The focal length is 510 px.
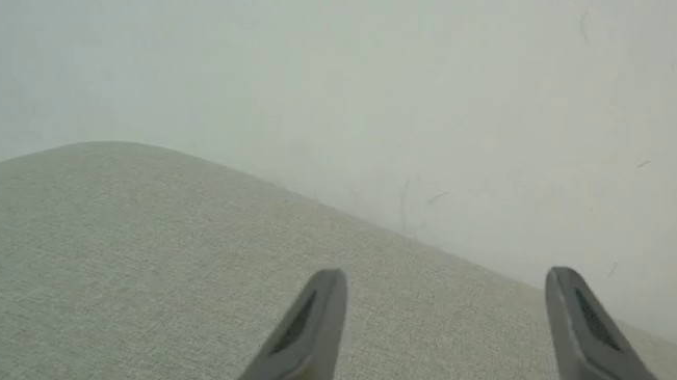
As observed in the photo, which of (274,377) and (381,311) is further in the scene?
(381,311)

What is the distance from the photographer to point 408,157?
60.0cm

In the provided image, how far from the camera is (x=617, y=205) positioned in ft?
1.703

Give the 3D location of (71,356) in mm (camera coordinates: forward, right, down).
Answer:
(270, -123, 79)

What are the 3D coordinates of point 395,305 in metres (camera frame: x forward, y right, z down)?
(0.352, 0.038, 0.080)

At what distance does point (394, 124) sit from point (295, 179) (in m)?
0.150

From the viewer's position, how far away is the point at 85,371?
0.865ft

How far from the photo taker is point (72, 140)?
777mm

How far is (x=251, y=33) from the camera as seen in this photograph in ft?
2.050

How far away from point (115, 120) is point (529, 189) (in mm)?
531

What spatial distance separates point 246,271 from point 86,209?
0.413 ft

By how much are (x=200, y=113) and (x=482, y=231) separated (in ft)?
1.223

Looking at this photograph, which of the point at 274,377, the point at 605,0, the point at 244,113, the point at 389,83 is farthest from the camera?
the point at 244,113

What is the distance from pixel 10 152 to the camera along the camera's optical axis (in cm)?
83.1

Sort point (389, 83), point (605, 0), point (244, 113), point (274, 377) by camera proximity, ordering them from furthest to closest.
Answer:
1. point (244, 113)
2. point (389, 83)
3. point (605, 0)
4. point (274, 377)

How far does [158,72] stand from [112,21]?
0.255ft

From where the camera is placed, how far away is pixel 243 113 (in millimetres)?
665

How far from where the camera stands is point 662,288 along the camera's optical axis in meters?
0.527

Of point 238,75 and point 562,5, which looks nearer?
point 562,5

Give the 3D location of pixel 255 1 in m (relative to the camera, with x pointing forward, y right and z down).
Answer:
(0.609, -0.089, -0.208)

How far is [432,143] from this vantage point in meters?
0.583

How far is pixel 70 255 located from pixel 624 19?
49.2cm

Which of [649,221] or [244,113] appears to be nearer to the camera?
[649,221]
